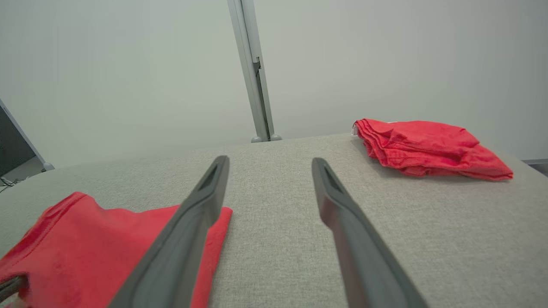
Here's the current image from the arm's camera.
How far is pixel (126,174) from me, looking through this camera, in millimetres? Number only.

419

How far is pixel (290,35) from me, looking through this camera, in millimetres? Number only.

598

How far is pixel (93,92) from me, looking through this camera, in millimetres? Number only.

738

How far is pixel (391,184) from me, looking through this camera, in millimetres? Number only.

277

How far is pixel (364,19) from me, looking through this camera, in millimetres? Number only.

562

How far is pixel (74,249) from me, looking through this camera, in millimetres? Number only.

206

